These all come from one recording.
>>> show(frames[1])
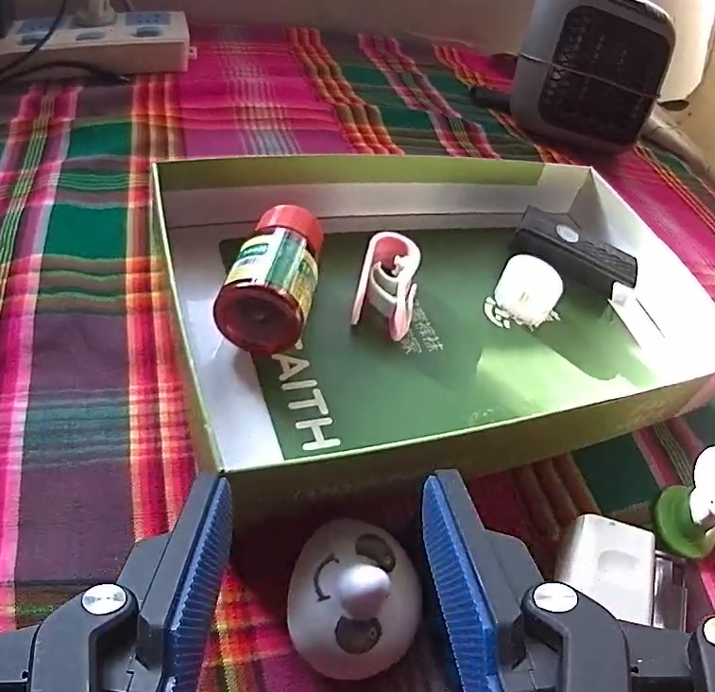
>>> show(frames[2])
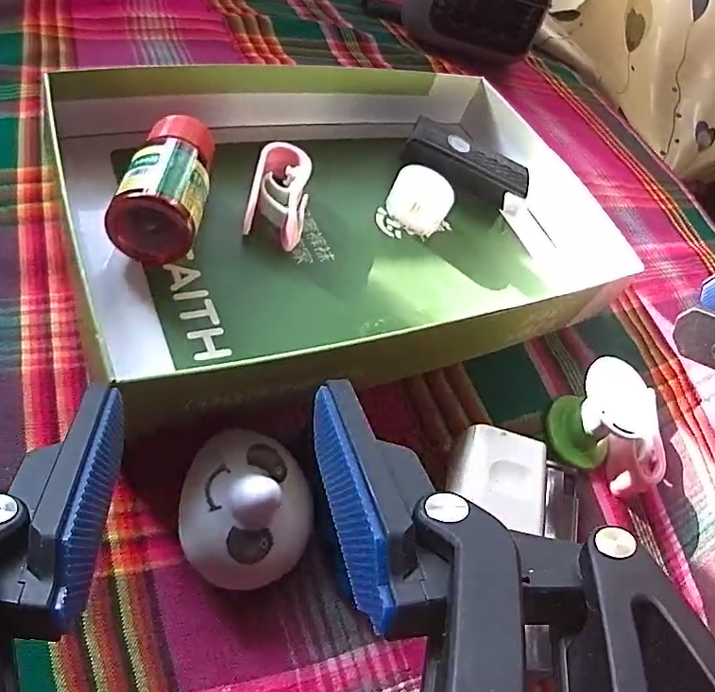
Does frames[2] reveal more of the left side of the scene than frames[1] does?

No

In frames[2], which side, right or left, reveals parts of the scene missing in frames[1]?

Right

